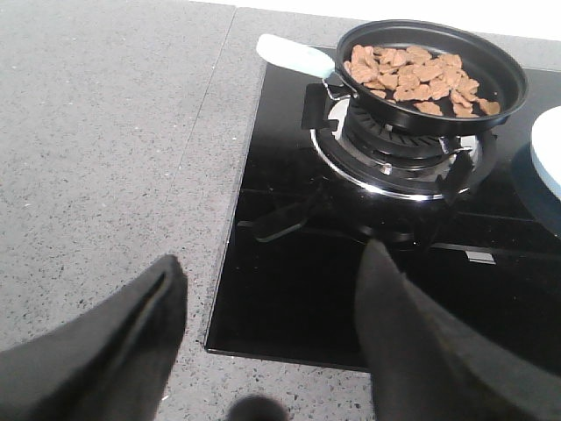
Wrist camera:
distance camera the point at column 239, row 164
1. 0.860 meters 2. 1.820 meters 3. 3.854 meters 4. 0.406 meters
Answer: 4
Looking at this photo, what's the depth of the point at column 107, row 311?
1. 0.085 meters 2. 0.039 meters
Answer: 1
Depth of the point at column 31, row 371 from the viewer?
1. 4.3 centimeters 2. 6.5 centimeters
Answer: 2
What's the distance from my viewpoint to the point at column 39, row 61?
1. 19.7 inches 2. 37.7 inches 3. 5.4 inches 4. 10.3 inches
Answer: 1
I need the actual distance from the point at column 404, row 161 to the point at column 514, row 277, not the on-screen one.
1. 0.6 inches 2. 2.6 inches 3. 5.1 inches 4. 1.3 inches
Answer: 3
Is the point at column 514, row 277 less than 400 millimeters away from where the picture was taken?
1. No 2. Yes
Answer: 2
